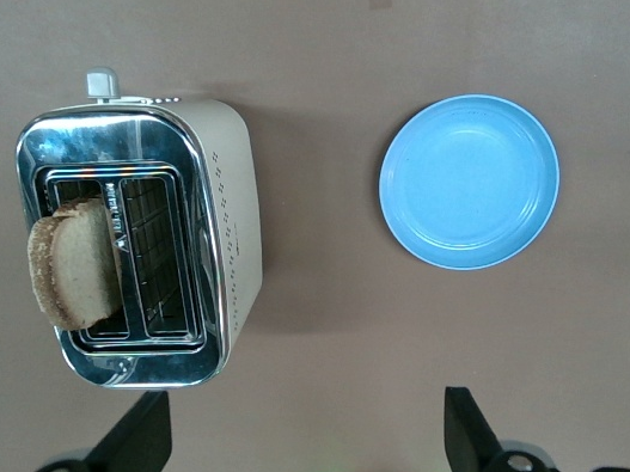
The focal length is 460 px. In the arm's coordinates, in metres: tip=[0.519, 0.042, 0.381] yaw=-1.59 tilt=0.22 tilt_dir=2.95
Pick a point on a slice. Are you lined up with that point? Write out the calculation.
Slice: pixel (74, 276)
Spot straight below the gripper: (343, 174)
Offset right in the image: about -0.201 m
Offset up in the image: about -0.034 m
Image right, in the arm's axes = (cos(yaw), sin(yaw)) = (cos(-1.59), sin(-1.59)) = (-0.019, -1.000)
Image up, in the arm's axes = (-sin(yaw), cos(yaw)) = (1.000, -0.019)
Move = offset right * image right + offset up * image up = -0.201 * (-0.019, -1.000) + (-0.034) * (1.000, -0.019) = (-0.030, 0.202) m
Target = tip + move = (0.519, 0.042) + (-0.030, 0.202) = (0.489, 0.244) m
Length of the move = sqrt((-0.030)^2 + 0.202^2) = 0.204 m
Lined up (within 0.02 m)? 0.204 >= 0.02, so no
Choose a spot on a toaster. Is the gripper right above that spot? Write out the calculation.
Toaster: pixel (166, 163)
Spot straight below the gripper: (343, 174)
Offset right in the image: about -0.128 m
Offset up in the image: about 0.049 m
Image right, in the arm's axes = (cos(yaw), sin(yaw)) = (cos(-1.59), sin(-1.59)) = (-0.019, -1.000)
Image up, in the arm's axes = (-sin(yaw), cos(yaw)) = (1.000, -0.019)
Move = offset right * image right + offset up * image up = -0.128 * (-0.019, -1.000) + 0.049 * (1.000, -0.019) = (0.051, 0.127) m
Target = tip + move = (0.519, 0.042) + (0.051, 0.127) = (0.570, 0.169) m
Length of the move = sqrt(0.051^2 + 0.127^2) = 0.137 m
Lined up (within 0.02 m)? 0.137 >= 0.02, so no
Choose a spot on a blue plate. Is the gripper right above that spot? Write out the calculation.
Blue plate: pixel (470, 170)
Spot straight below the gripper: (343, 174)
Offset right in the image: about 0.144 m
Offset up in the image: about 0.006 m
Image right, in the arm's axes = (cos(yaw), sin(yaw)) = (cos(-1.59), sin(-1.59)) = (-0.019, -1.000)
Image up, in the arm's axes = (-sin(yaw), cos(yaw)) = (1.000, -0.019)
Move = offset right * image right + offset up * image up = 0.144 * (-0.019, -1.000) + 0.006 * (1.000, -0.019) = (0.003, -0.144) m
Target = tip + move = (0.519, 0.042) + (0.003, -0.144) = (0.522, -0.102) m
Length of the move = sqrt(0.003^2 + (-0.144)^2) = 0.144 m
Lined up (within 0.02 m)? 0.144 >= 0.02, so no
